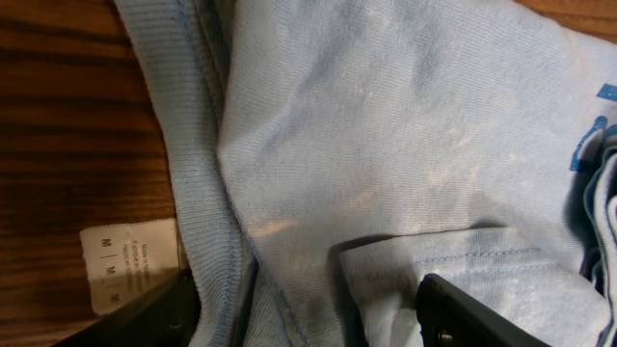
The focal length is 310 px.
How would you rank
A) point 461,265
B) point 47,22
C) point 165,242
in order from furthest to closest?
point 461,265
point 165,242
point 47,22

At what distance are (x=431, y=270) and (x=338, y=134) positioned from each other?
0.058m

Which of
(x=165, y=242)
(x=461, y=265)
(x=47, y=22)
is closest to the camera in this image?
(x=47, y=22)

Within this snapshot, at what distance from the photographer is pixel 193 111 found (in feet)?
0.269

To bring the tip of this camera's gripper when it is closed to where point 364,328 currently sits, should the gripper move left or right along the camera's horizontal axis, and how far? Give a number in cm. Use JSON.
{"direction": "right", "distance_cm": 1.8}

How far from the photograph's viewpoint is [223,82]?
81 mm

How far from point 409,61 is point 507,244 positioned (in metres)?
0.079

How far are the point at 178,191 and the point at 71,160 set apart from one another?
26 millimetres

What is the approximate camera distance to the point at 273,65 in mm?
79

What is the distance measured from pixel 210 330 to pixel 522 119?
0.129m

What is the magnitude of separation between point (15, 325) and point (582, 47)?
0.203 m

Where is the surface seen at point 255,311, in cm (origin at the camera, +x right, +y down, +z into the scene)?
(-1.6, 4.1, 9.3)

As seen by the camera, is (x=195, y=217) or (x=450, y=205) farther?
(x=450, y=205)

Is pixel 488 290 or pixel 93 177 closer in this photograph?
pixel 93 177

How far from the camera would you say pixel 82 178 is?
78mm

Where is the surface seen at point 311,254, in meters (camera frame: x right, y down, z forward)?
(0.001, 0.025, 0.097)

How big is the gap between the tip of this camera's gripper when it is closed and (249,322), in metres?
0.020

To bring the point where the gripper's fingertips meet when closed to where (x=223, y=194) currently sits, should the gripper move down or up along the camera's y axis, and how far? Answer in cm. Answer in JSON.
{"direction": "up", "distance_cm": 2.8}

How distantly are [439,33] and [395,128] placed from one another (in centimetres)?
3.0

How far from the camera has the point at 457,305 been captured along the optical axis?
0.072 m

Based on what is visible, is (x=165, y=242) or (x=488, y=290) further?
(x=488, y=290)

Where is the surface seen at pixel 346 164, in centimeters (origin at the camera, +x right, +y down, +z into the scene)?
(1.1, -0.3, 9.6)

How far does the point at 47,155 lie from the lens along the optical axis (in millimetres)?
75

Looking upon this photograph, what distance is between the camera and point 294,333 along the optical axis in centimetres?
9.6

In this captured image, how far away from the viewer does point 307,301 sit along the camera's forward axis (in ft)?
0.317

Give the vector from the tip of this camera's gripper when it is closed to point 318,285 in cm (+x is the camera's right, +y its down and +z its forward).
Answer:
(0.4, 0.1, 0.3)

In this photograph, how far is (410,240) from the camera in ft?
0.348
